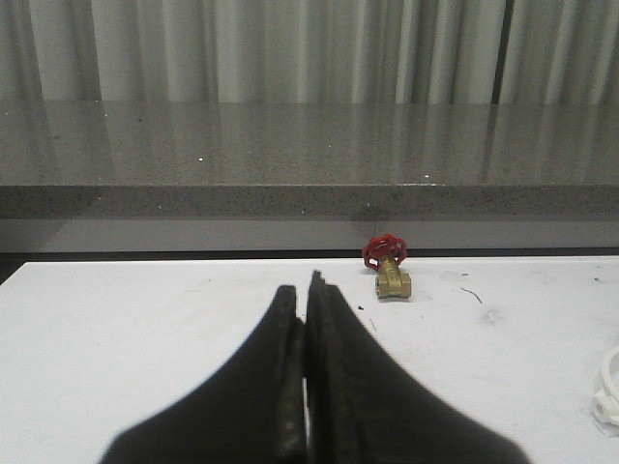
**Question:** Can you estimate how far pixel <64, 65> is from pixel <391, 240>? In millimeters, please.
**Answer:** Pixel <391, 240> and pixel <64, 65> are 857 millimeters apart.

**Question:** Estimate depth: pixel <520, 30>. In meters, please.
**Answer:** The distance from the camera to pixel <520, 30> is 1.007 meters.

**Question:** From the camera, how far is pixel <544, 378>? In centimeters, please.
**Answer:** Pixel <544, 378> has a depth from the camera of 38.7 centimeters.

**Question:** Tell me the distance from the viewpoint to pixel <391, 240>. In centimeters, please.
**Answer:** From the viewpoint of this photo, pixel <391, 240> is 52.3 centimeters away.

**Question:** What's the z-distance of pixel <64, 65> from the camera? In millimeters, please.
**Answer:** Pixel <64, 65> is at a depth of 1016 millimeters.

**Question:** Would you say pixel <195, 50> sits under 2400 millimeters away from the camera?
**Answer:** yes

